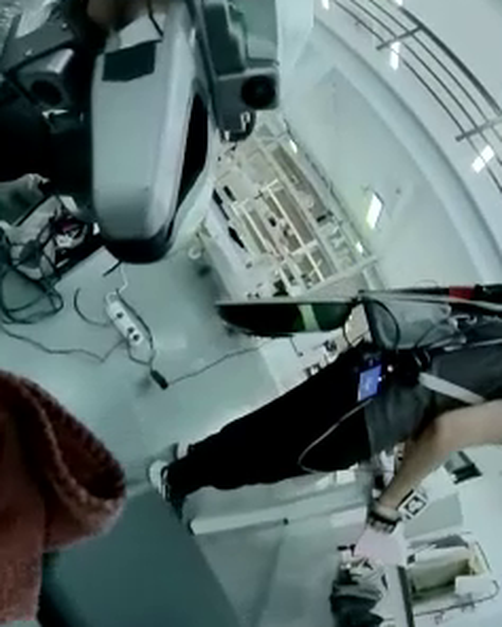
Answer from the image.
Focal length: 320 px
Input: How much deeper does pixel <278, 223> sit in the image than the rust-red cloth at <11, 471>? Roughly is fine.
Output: 12 ft.
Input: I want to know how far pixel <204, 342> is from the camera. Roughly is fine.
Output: 7 ft.
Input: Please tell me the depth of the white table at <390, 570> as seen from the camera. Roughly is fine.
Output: 3 ft.
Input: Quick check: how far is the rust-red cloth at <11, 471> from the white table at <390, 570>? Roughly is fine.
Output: 4 ft.
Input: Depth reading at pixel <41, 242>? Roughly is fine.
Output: 3 ft.
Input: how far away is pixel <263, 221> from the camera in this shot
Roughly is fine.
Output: 13 ft.
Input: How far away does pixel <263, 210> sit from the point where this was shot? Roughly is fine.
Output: 13 ft.
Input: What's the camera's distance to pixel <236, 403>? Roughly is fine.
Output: 7 ft.
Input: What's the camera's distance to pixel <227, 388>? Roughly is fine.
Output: 7 ft.
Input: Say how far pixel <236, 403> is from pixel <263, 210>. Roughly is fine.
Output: 8 ft.
